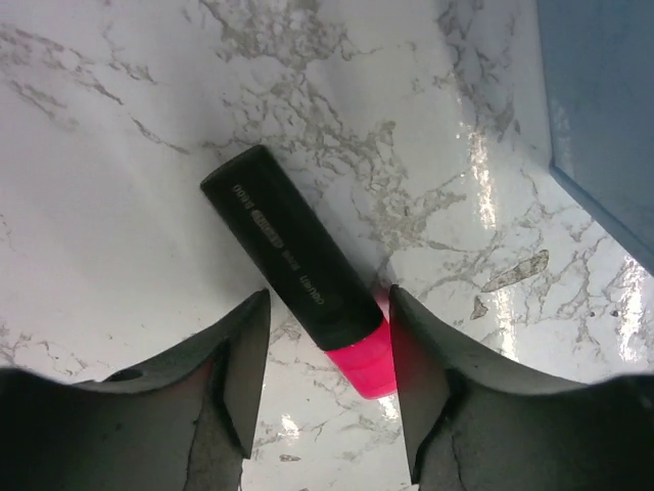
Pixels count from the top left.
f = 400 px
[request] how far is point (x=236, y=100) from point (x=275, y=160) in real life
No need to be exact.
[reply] 0.02 m.
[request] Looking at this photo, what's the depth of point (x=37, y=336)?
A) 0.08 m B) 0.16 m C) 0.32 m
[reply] B) 0.16 m
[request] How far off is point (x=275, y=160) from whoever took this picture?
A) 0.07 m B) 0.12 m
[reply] B) 0.12 m
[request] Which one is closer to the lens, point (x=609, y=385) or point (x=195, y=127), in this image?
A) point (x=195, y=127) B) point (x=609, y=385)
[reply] B) point (x=609, y=385)
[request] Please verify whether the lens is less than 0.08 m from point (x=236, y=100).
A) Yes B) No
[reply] B) No
